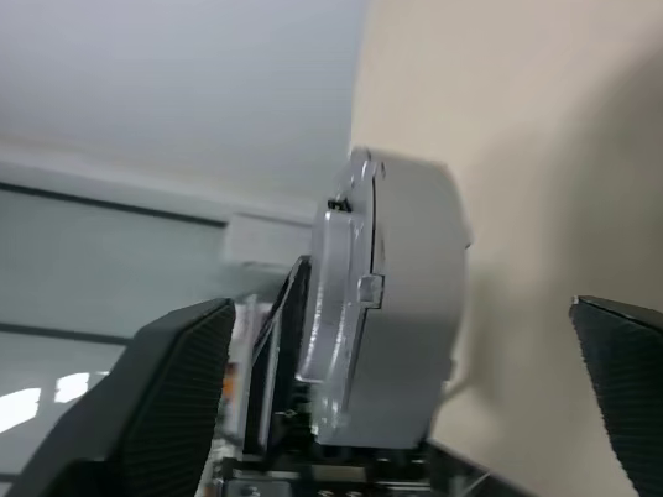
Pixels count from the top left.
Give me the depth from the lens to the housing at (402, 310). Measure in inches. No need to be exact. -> 4
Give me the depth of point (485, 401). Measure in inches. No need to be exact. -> 10
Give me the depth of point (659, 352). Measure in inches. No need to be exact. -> 3
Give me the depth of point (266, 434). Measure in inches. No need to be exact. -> 6
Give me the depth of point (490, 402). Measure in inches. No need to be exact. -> 10
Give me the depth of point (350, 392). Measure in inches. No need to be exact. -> 4
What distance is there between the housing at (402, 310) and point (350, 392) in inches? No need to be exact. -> 1
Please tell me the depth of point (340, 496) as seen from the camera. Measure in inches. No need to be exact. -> 5
